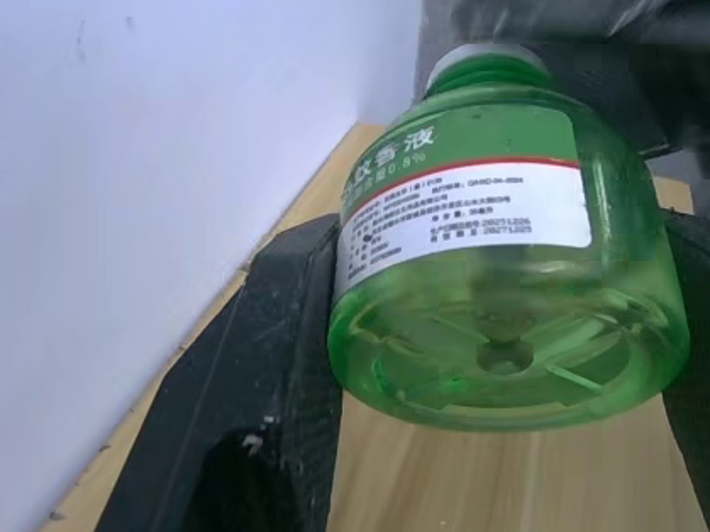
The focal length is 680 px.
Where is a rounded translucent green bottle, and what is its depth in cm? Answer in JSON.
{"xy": [509, 299], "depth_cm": 6.6}
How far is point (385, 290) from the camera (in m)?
0.069
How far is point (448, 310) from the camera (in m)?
0.068
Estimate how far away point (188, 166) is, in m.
0.336
